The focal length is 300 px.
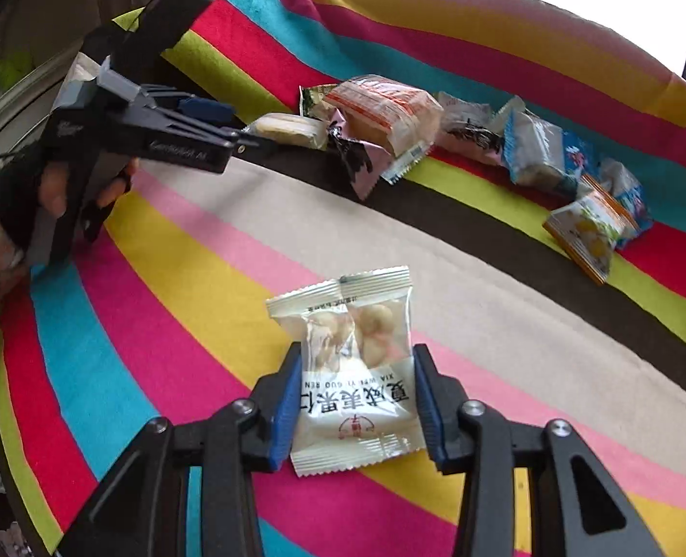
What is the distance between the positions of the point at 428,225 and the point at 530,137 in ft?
0.464

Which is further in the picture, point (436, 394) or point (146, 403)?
point (146, 403)

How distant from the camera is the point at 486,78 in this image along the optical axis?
23.2 cm

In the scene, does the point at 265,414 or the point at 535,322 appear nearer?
the point at 265,414

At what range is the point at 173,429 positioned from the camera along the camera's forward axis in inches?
2.58

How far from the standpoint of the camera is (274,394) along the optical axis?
0.083 metres

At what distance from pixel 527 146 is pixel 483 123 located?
56mm

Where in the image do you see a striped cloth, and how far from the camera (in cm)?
(162, 275), 16.1 cm

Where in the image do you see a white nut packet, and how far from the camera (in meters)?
[351,372], 0.104 meters

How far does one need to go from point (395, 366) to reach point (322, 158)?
200mm

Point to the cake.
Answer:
(290, 130)

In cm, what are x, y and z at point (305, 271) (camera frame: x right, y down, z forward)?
(-2.0, -0.4, 16.1)

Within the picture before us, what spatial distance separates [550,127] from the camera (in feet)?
0.636

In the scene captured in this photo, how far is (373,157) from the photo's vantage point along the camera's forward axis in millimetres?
192

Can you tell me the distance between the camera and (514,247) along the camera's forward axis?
17.6cm

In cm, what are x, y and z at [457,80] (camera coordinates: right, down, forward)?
(12.1, -21.5, 25.1)

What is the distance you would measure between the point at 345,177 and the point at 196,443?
0.693ft

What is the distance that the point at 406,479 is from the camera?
3.78 inches

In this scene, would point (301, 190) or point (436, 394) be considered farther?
point (301, 190)

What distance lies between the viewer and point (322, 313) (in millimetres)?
114
